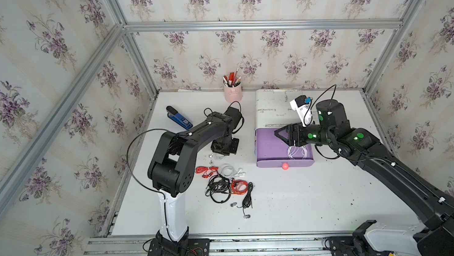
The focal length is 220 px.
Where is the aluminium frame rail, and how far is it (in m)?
(129, 26), 0.953 m
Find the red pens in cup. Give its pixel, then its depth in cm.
(230, 80), 113.7 cm
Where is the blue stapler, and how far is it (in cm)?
(172, 113), 107.5 cm
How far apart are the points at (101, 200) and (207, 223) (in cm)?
40.7
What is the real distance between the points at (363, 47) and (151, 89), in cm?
111.1
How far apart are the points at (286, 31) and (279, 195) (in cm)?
71.1
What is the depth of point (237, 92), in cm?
111.4
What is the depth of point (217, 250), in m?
0.763
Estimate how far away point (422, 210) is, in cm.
43.6
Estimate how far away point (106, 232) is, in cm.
81.6
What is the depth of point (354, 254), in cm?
73.2
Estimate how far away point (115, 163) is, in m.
0.937
